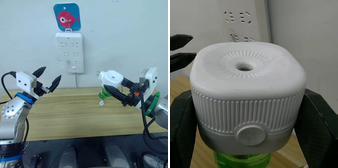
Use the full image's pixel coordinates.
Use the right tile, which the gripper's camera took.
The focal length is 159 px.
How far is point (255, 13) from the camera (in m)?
0.24
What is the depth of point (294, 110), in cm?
7.1
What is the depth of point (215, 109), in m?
0.07
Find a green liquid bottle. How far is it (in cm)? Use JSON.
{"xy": [242, 162], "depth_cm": 8.8}
